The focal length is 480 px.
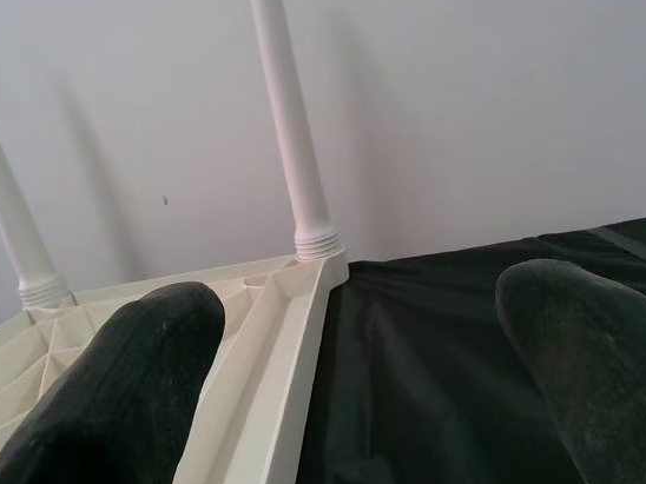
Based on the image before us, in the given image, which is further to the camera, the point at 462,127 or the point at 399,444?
the point at 462,127

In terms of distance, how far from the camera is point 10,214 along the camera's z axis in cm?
51.5

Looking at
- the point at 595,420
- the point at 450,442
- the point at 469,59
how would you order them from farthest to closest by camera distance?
the point at 469,59 > the point at 450,442 > the point at 595,420

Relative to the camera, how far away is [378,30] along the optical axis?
50.2 cm

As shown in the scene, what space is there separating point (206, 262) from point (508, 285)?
1.801 feet

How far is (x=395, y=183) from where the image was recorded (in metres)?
0.538

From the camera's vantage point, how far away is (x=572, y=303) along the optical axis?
0.076 m

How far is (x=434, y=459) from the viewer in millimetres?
238

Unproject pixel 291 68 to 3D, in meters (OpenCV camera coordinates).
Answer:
(-0.029, -0.160, 0.440)

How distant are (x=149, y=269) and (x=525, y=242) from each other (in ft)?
1.527

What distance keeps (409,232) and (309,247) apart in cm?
13.2

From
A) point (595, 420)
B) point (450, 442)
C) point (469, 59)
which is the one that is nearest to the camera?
point (595, 420)

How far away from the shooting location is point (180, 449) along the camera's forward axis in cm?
7.7

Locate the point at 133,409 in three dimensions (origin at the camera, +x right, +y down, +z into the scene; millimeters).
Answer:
(-25, 22, 63)

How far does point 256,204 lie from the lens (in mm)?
583

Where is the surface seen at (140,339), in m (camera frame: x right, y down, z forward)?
(-0.028, 0.015, 0.073)

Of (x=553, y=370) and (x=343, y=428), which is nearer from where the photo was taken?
(x=553, y=370)

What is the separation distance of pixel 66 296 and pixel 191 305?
21.33 inches

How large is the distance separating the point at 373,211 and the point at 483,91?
173mm

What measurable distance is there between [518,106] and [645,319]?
0.483 m

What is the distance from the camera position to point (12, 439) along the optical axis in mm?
60

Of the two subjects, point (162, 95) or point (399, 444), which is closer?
point (399, 444)

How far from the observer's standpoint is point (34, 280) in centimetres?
53.0
